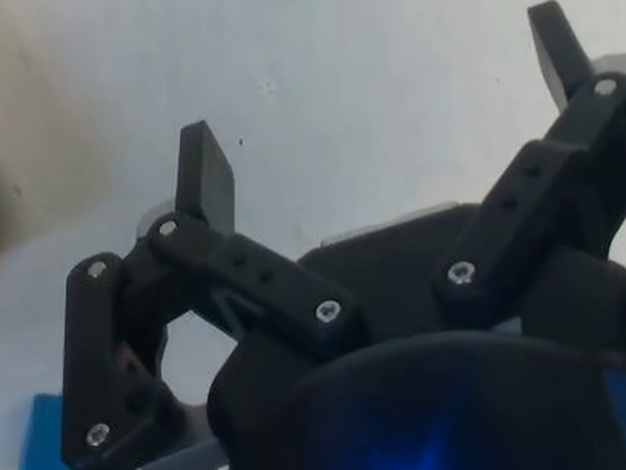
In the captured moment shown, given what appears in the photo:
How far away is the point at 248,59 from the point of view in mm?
397

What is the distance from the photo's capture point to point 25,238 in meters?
0.445

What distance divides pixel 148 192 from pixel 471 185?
0.510 ft

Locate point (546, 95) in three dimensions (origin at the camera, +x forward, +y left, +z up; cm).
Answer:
(42.9, -10.5, 6.3)

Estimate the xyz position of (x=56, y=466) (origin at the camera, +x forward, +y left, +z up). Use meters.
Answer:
(0.488, 0.135, -0.121)

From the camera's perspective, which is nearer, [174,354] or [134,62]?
[134,62]

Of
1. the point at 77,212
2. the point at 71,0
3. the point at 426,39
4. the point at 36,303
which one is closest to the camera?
the point at 71,0

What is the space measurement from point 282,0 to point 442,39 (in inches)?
2.83

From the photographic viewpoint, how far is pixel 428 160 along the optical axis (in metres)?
0.444

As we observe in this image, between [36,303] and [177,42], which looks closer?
[177,42]

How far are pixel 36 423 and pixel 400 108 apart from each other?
0.866 feet

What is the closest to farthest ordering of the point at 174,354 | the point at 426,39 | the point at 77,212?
1. the point at 426,39
2. the point at 77,212
3. the point at 174,354

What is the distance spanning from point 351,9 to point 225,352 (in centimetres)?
21.1

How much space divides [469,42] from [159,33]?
0.133m

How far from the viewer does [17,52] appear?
381mm

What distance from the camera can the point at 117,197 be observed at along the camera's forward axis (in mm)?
436

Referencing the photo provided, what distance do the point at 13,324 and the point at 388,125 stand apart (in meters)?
0.220

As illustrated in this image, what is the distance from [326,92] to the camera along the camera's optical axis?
41.3 centimetres

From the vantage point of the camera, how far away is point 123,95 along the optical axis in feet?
1.315

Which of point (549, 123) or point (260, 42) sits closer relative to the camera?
point (260, 42)

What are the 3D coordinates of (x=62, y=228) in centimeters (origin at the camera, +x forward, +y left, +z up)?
(44.3, 12.0, 0.3)

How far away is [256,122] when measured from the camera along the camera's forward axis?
418 mm

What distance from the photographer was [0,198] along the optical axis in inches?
16.85
